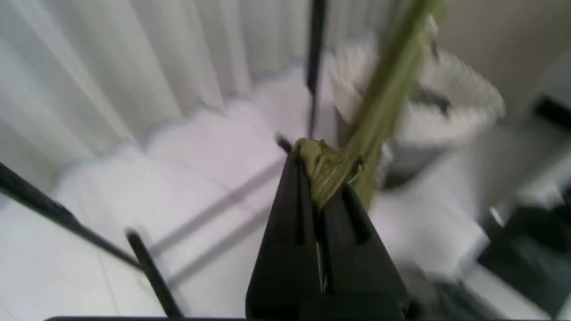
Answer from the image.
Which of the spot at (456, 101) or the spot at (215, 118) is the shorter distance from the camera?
the spot at (456, 101)
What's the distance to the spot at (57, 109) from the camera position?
roughly 41.3 inches
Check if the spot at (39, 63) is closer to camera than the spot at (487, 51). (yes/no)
yes
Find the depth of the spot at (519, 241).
roughly 21.5 inches
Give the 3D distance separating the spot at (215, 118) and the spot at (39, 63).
roughly 27.3 inches
